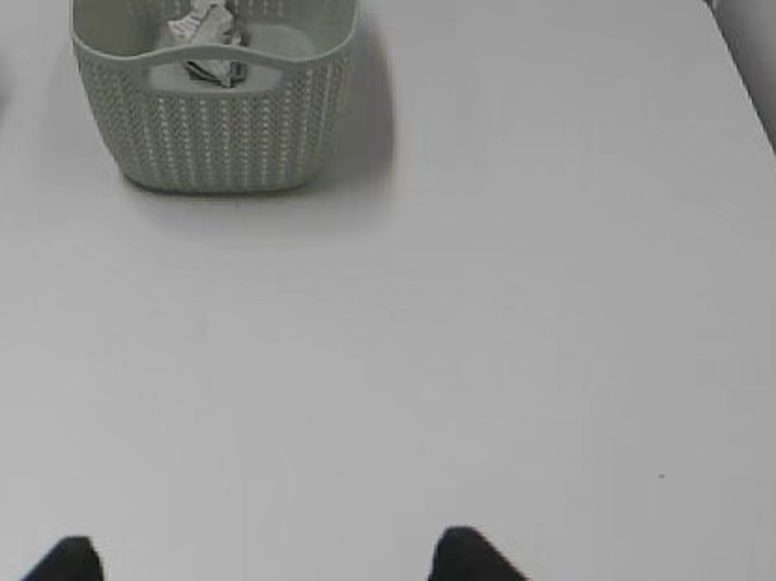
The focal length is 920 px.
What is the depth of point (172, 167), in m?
0.492
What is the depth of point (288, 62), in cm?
44.2
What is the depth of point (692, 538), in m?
0.382
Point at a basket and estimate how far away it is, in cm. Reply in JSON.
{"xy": [184, 135], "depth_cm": 47.1}
